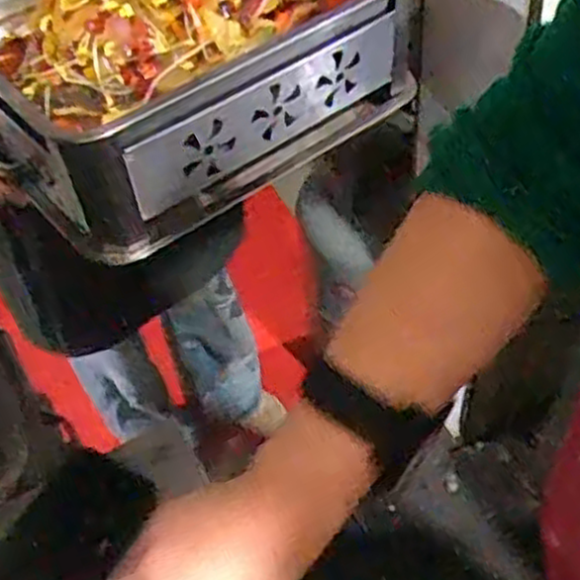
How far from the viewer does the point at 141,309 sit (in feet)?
3.800

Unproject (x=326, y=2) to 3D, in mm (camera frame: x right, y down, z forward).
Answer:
(34, -270, 727)

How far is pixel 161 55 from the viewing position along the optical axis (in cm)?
64.2

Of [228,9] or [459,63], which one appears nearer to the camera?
[228,9]

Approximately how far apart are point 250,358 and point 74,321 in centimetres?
54.4

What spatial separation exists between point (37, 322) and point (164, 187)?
0.503 meters

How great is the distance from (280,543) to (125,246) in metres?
0.342

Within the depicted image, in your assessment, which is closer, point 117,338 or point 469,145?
point 469,145

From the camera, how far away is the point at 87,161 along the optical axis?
580mm

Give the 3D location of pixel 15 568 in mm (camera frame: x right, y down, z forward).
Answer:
(-192, 194, 554)

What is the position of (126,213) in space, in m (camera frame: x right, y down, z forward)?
(-0.134, -0.063, 0.642)

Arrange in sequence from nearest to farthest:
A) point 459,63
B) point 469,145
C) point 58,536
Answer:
point 469,145 < point 58,536 < point 459,63

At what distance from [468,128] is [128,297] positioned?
816 millimetres

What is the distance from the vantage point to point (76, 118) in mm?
637

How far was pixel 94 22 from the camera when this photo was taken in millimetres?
640

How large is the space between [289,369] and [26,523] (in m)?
1.339

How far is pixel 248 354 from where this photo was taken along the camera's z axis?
1575mm

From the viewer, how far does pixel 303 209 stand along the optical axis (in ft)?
4.314

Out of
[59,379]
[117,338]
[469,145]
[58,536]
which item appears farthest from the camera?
[59,379]

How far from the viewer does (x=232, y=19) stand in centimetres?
66.7

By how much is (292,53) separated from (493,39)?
28.4 cm

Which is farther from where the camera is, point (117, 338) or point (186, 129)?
point (117, 338)

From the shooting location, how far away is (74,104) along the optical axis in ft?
2.104
